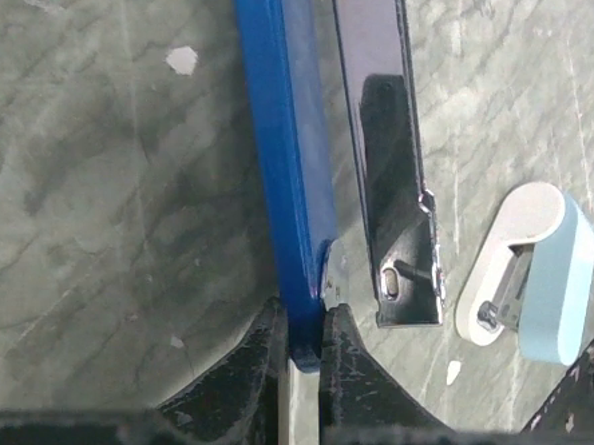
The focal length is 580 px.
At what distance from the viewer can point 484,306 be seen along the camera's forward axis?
21.7 centimetres

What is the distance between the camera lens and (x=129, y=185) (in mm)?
134

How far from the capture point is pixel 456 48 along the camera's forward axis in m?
0.194

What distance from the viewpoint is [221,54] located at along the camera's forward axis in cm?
14.2

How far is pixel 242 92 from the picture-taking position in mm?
147

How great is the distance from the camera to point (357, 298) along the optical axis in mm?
186

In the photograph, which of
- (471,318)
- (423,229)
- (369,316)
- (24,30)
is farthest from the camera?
(471,318)

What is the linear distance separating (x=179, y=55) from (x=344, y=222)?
0.066m

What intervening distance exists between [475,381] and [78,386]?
0.167 m

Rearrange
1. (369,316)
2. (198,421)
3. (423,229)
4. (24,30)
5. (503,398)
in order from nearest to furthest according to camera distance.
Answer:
1. (198,421)
2. (24,30)
3. (423,229)
4. (369,316)
5. (503,398)

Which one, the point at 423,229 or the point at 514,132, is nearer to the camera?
the point at 423,229

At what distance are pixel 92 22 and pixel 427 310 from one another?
0.099m

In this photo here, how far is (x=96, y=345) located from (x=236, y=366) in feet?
0.170

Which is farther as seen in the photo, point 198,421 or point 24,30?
point 24,30

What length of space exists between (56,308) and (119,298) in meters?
0.014

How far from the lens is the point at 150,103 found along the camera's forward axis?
13.3 centimetres

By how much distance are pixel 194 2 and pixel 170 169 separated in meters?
0.039

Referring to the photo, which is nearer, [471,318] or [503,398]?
[471,318]

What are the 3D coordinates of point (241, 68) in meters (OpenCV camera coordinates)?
(-0.013, -0.038, 0.146)

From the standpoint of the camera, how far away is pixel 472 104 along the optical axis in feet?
0.671

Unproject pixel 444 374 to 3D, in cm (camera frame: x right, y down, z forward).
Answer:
(5.9, 6.1, 22.4)

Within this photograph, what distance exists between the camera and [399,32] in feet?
0.415

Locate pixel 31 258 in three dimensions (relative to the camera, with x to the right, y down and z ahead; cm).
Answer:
(-5.5, 0.8, 12.4)
